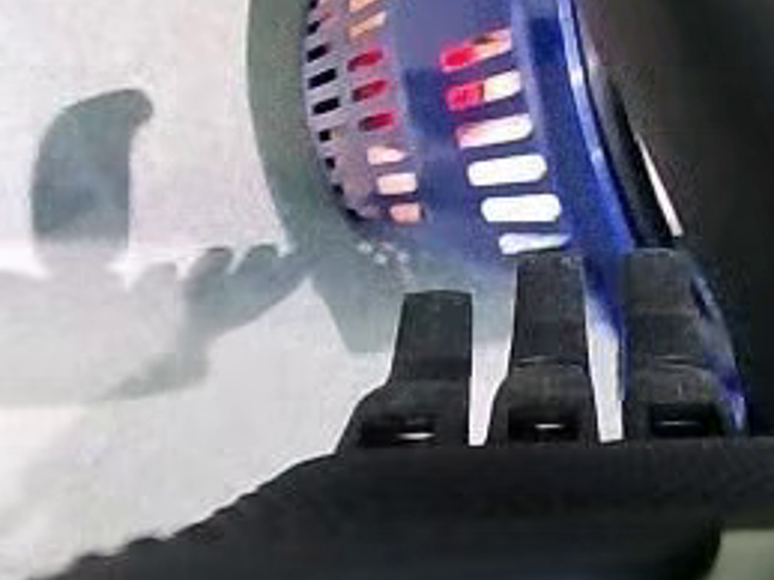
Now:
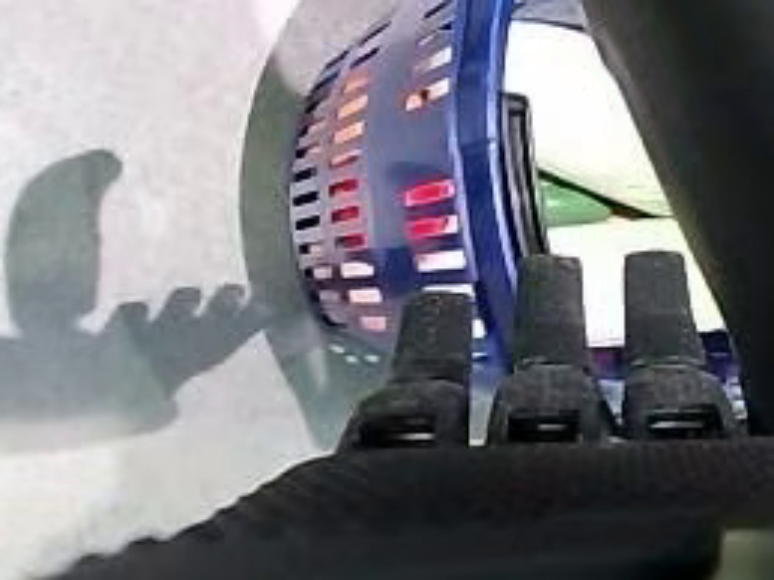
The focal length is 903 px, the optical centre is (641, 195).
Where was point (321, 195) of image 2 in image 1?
[339, 73]
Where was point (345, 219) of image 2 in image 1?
[368, 97]
